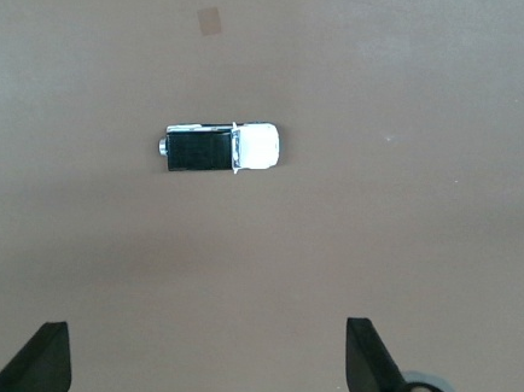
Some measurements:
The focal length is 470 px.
The distance between the lens and the jeep at column 219, row 147 is 515 mm.
